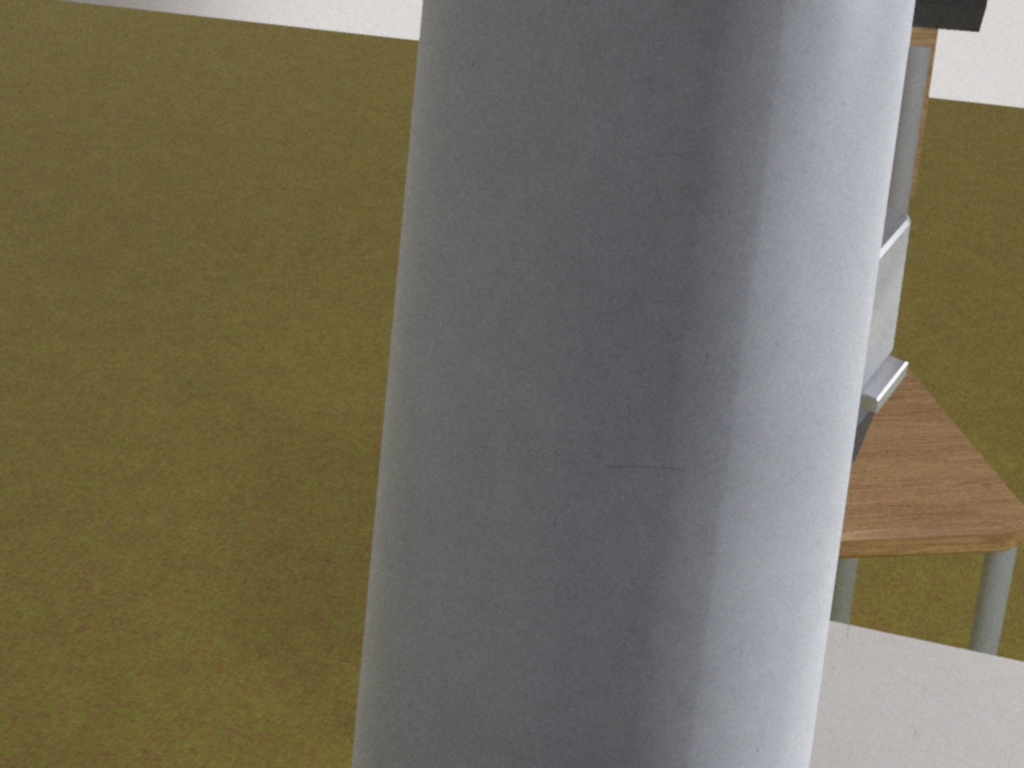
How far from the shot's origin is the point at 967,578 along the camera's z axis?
2.25 metres

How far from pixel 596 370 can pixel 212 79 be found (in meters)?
4.63

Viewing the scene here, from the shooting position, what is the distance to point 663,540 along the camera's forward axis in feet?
0.81

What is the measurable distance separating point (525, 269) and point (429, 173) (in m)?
0.03

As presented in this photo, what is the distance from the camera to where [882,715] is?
2.427ft

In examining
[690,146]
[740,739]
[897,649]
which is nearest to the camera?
[690,146]

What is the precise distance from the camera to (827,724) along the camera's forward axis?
0.73 meters

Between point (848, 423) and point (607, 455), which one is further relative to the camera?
point (848, 423)

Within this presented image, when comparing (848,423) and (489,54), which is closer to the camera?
(489,54)

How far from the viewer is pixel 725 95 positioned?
236mm

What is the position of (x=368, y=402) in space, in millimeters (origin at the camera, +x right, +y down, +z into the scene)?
(-249, 32, 2714)

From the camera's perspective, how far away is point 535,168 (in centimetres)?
24.1

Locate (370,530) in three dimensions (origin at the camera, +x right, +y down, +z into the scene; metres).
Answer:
(-0.210, 0.218, 2.321)

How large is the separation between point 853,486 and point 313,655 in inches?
32.20

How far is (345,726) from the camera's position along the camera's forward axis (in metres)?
1.90

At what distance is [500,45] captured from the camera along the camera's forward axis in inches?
9.62

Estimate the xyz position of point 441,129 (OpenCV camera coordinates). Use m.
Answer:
(-0.012, -0.042, 0.255)

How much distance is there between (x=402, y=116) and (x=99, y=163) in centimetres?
88.6

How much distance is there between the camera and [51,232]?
3.44m

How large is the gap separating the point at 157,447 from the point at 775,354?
93.65 inches

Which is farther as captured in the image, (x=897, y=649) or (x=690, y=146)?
(x=897, y=649)

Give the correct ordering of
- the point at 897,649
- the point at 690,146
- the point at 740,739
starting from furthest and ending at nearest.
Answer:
the point at 897,649, the point at 740,739, the point at 690,146

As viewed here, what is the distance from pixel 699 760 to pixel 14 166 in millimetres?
3871
